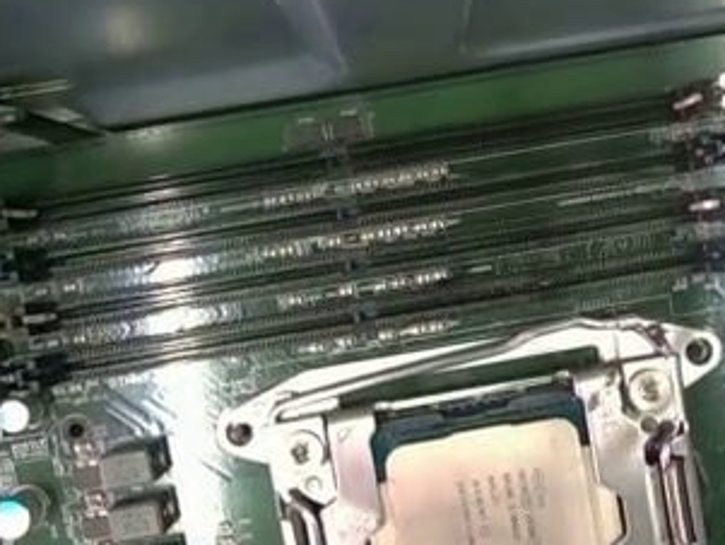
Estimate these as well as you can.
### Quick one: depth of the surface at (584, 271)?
18.9 cm

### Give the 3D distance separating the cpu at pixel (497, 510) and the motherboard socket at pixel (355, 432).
3.2 cm

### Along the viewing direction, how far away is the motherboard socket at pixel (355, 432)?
18.9 cm

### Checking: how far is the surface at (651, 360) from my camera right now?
18.6 cm

